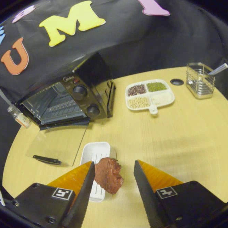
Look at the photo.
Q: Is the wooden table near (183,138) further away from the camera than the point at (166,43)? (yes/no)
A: no
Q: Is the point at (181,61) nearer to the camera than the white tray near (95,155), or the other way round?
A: the white tray near (95,155)
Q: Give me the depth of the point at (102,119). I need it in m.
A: roughly 0.350 meters
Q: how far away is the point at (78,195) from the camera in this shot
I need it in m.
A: roughly 0.062 meters
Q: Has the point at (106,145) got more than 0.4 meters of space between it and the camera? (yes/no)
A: no
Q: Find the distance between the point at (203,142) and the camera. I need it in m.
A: roughly 0.189 meters
